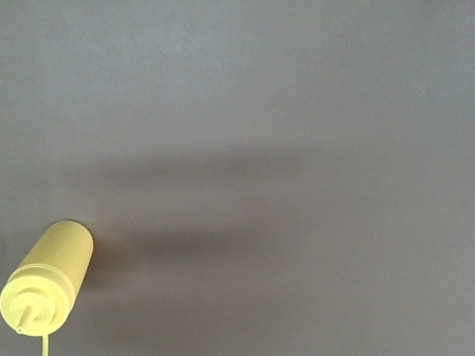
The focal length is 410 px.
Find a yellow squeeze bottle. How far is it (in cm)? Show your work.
Position in the image: (39, 294)
Opposite edges: (1, 309), (61, 325)
Apparent size = √((61 − 1)² + (325 − 309)²) = 62 px
True size ≈ 5.4 cm
Distance = focal length × true size / apparent size = 410 × 5.4 / 62 = 35.7 cm
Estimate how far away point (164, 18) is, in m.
0.447
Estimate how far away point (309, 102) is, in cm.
47.7
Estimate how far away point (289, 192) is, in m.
0.508
